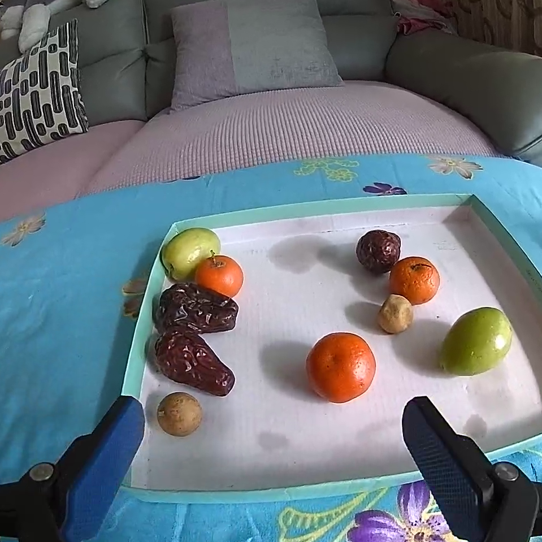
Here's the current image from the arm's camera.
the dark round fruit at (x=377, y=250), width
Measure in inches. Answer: 1.4 inches
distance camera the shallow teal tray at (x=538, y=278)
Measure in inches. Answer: 8.1 inches
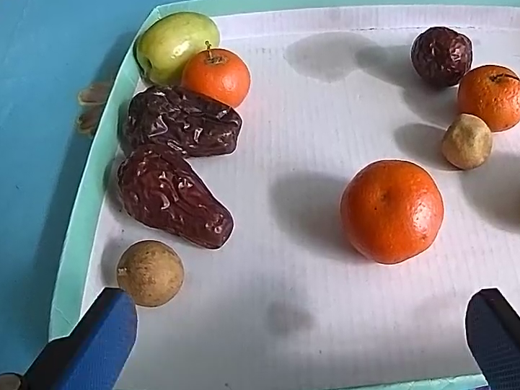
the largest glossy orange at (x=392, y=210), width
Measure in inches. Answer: 1.5 inches
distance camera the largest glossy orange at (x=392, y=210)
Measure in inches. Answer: 6.0 inches
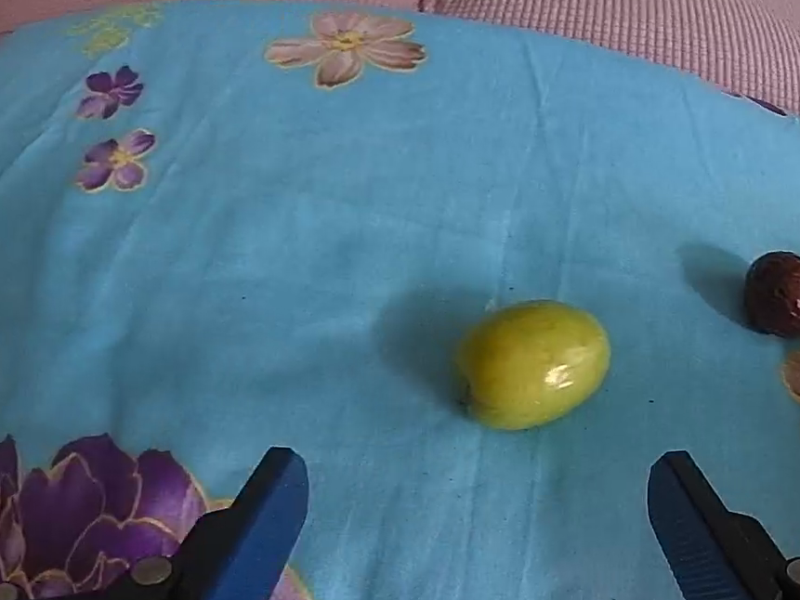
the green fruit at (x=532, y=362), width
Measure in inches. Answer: 1.9 inches
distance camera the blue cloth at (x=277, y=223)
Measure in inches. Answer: 8.5 inches
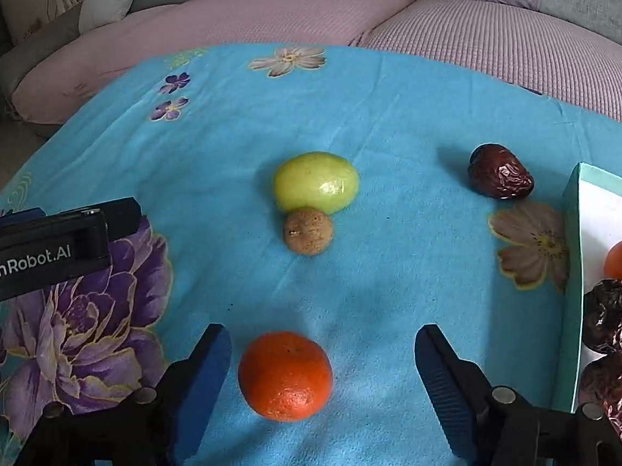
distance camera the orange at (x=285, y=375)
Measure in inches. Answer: 4.5 inches
